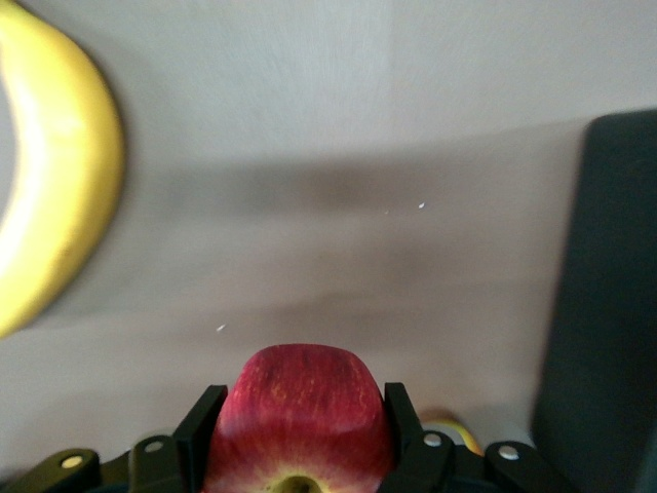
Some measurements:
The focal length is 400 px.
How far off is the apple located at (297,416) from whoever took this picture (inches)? About 4.7 in
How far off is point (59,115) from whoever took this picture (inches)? About 7.0 in
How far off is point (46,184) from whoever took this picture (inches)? About 7.2 in
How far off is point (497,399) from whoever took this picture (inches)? About 10.4 in
